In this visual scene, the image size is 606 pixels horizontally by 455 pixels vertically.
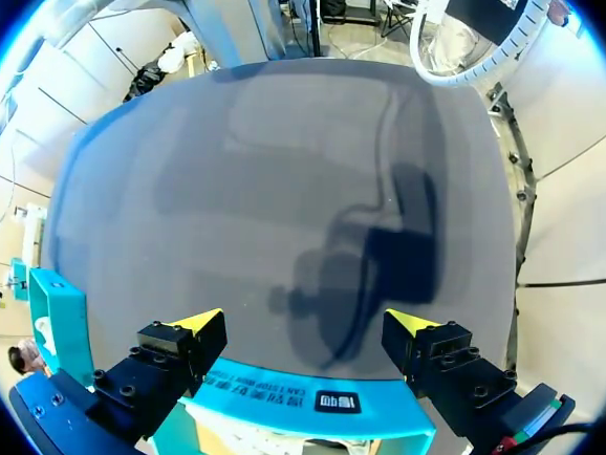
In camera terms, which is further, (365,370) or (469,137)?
(469,137)

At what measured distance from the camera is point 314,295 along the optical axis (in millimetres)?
311

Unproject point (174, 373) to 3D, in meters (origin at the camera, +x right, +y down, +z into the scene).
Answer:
(-0.045, 0.050, 0.055)

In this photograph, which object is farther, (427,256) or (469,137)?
(469,137)

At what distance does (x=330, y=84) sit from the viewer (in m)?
0.390

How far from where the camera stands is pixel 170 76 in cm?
163.8

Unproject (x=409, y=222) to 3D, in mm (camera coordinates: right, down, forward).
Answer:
(164, -8, 316)

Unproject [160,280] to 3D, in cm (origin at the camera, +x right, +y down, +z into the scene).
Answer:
(-26.6, 9.8, 34.6)

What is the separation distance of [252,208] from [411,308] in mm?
295

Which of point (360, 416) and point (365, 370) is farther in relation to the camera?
point (365, 370)

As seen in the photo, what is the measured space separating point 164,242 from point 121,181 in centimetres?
25.5

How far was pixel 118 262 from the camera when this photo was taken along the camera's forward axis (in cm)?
36.8

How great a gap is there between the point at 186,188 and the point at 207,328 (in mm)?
361

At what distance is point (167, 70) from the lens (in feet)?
5.210

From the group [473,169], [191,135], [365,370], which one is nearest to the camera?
[365,370]

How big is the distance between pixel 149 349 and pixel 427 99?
54.6 cm

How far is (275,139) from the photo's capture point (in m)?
0.374

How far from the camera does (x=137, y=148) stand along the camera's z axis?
16.95 inches

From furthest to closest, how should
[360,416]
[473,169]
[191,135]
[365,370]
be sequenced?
[191,135]
[473,169]
[365,370]
[360,416]

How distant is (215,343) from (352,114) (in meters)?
0.406

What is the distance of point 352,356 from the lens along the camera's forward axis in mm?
284

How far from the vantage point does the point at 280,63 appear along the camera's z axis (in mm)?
423

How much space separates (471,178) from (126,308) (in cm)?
74.5
